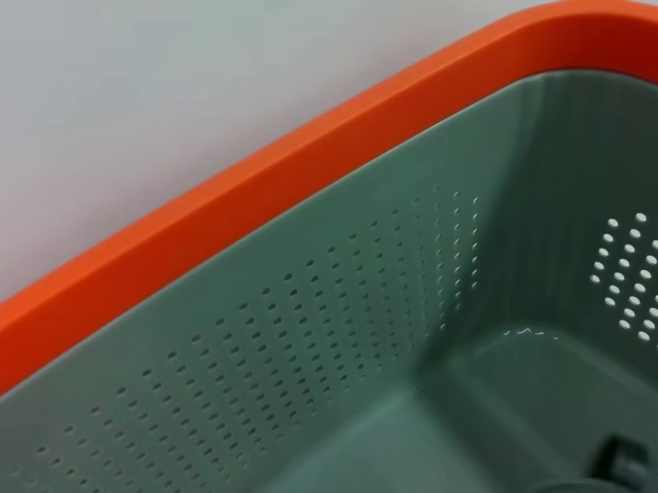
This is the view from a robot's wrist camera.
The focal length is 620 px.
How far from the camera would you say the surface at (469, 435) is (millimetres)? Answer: The camera is separated from the surface at (469, 435) by 321 millimetres.
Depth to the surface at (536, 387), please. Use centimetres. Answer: In this image, the depth of the surface at (536, 387) is roughly 33 centimetres.
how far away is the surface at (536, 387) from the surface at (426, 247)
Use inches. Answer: Measured point to point, the surface at (426, 247) and the surface at (536, 387) are 4 inches apart.
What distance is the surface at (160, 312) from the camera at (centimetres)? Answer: The estimated depth of the surface at (160, 312) from the camera is 21 centimetres.
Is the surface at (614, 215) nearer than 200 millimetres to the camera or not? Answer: No
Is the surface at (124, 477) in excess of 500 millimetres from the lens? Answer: No
